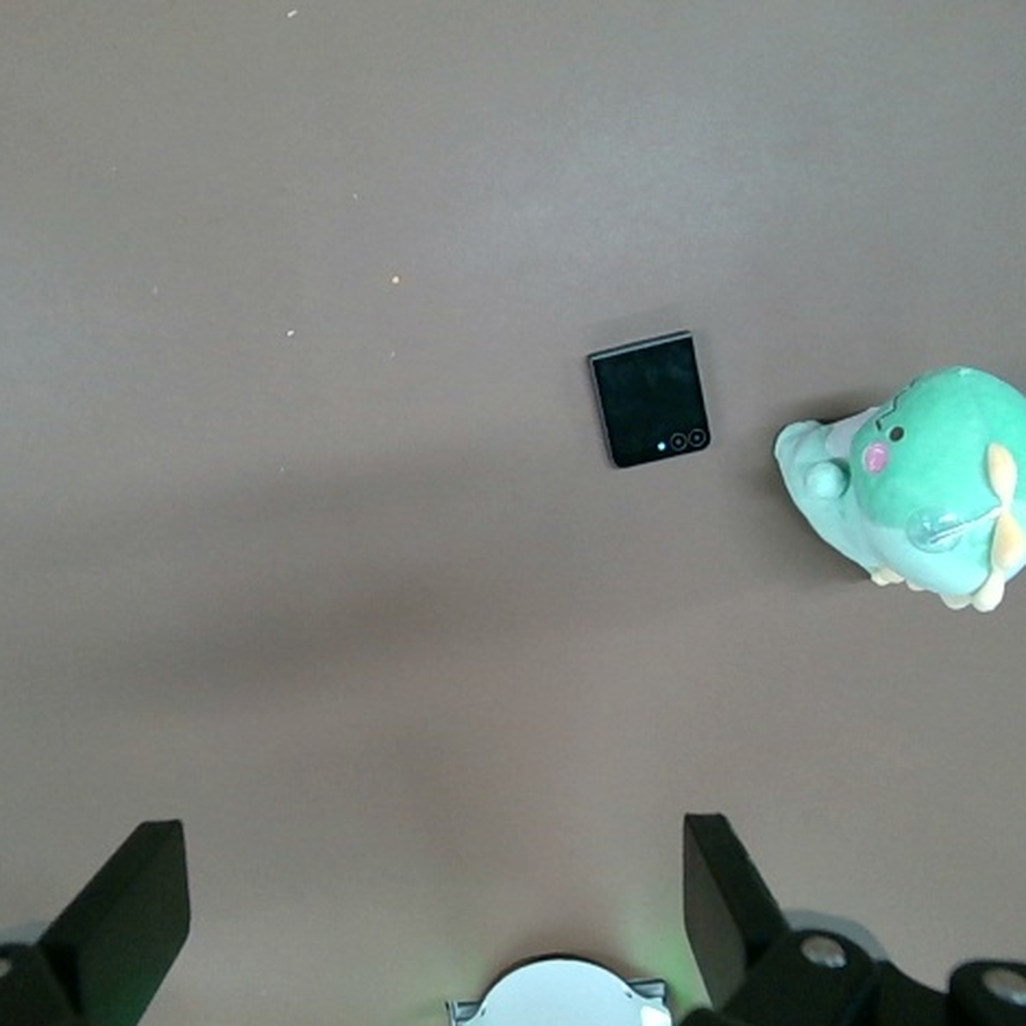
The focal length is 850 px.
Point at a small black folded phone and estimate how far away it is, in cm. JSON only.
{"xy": [650, 397], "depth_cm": 58.7}
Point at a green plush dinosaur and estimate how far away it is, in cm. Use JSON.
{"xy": [922, 482], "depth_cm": 43.8}
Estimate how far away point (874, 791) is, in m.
0.664
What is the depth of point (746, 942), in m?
0.113
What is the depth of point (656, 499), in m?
0.611
